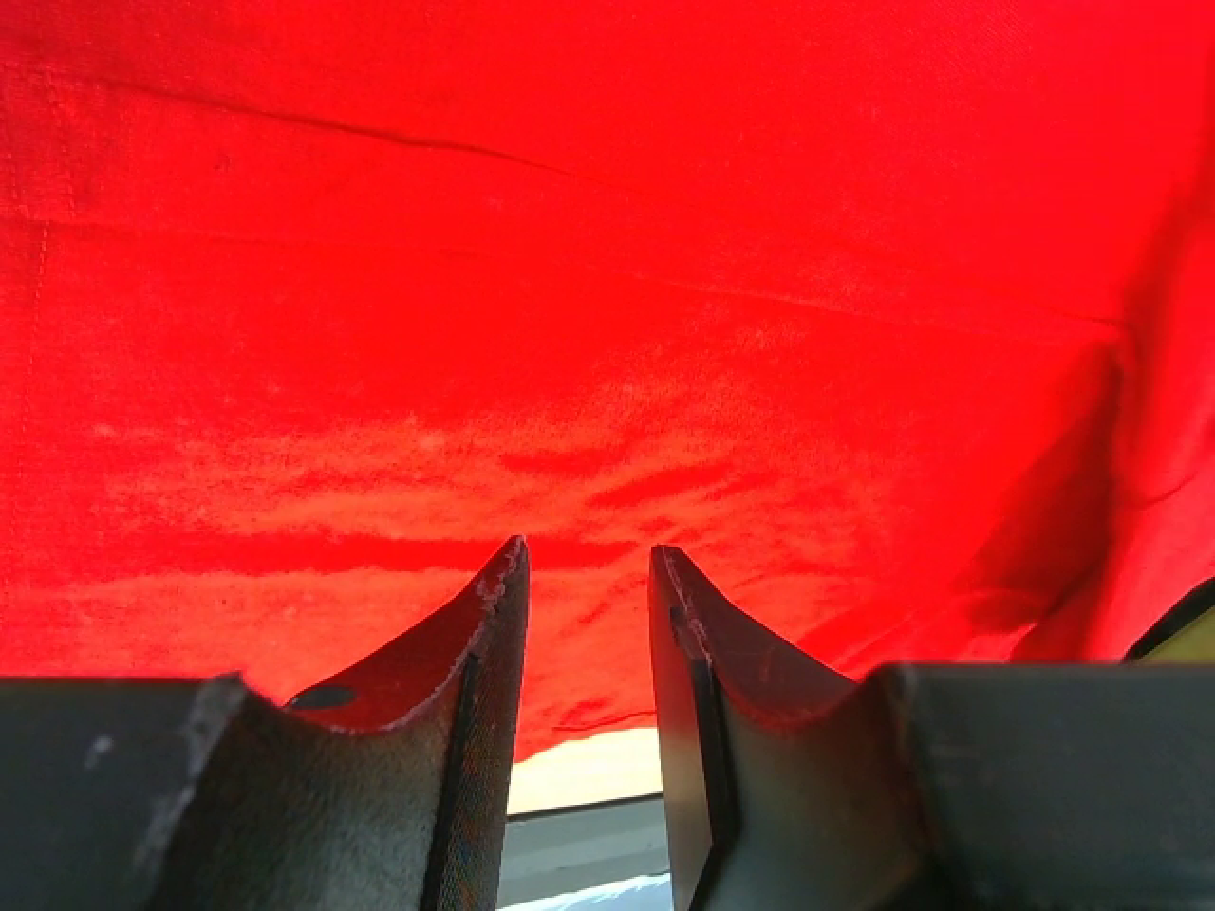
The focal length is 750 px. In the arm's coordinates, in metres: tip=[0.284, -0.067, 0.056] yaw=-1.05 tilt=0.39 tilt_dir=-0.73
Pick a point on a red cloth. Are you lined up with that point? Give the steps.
Red cloth: pixel (821, 295)
Spot straight below the gripper: (525, 415)
Gap right in the image ~ 0.077 m
Gap up in the image ~ 0.018 m
Image right, in the arm's axes = (cos(yaw), sin(yaw)) = (cos(-1.05), sin(-1.05)) = (0.498, -0.867)
Image up, in the arm's axes = (-sin(yaw), cos(yaw)) = (0.867, 0.498)
Move = gap right * image right + gap up * image up = 0.077 * (0.498, -0.867) + 0.018 * (0.867, 0.498) = (0.054, -0.058) m
Goal = tip + move = (0.284, -0.067) + (0.054, -0.058) = (0.338, -0.125) m
Length of the move = sqrt(0.054**2 + (-0.058)**2) = 0.079 m
Lined up (within 0.02 m)? 0.079 >= 0.02, so no
